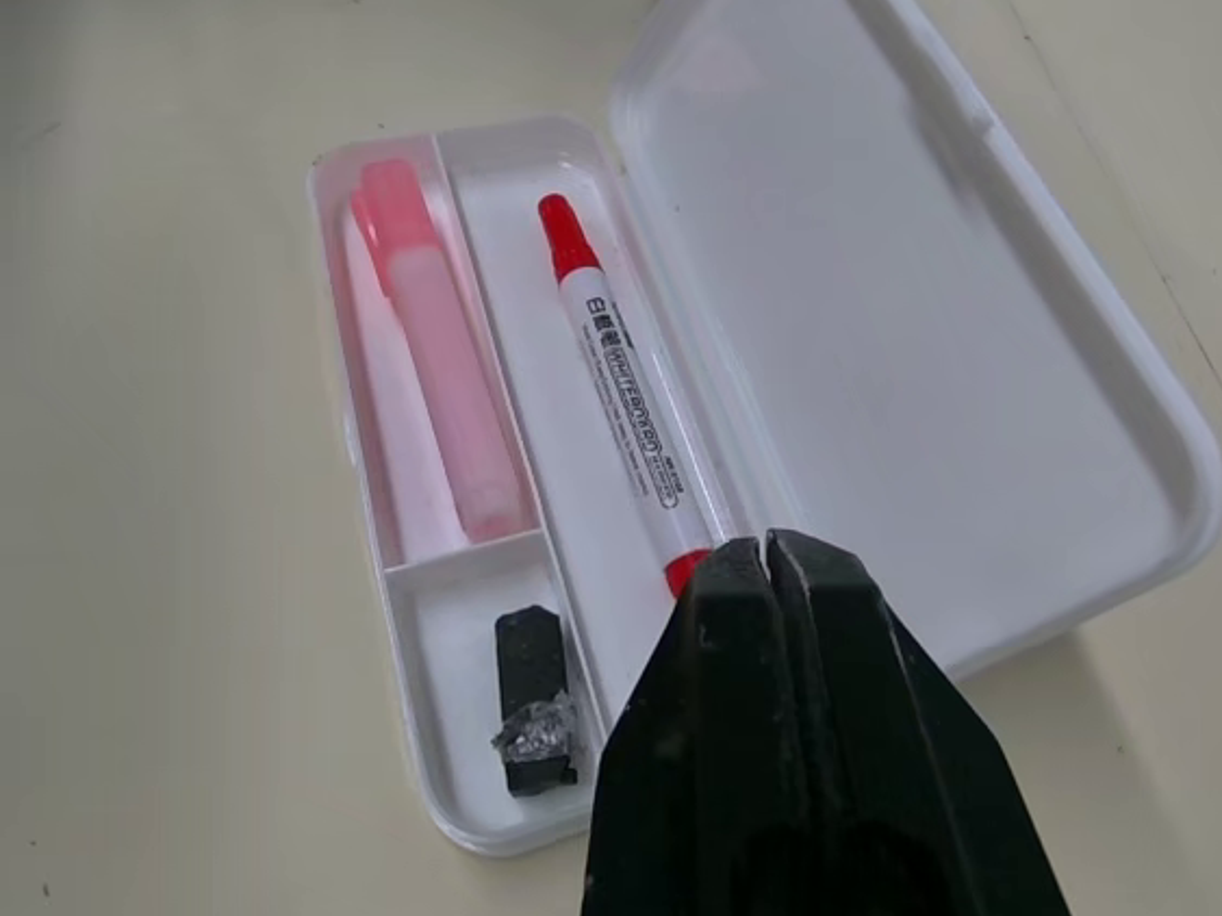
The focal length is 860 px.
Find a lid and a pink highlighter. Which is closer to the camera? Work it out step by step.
Lid: at (927, 380), depth ≈ 18.0 cm
Pink highlighter: at (393, 222), depth ≈ 23.5 cm
Comparison: 18.0 < 23.5
Closer: lid
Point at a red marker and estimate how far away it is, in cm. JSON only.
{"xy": [654, 463], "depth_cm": 21.8}
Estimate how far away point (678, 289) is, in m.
0.243
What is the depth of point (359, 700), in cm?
19.6
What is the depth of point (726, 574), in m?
0.084
